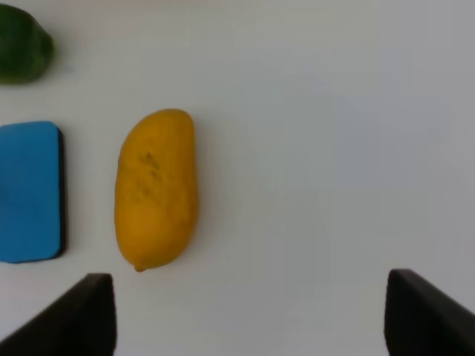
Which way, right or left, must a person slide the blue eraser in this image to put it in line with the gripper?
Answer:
right
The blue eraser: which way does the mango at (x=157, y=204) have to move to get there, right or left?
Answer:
left
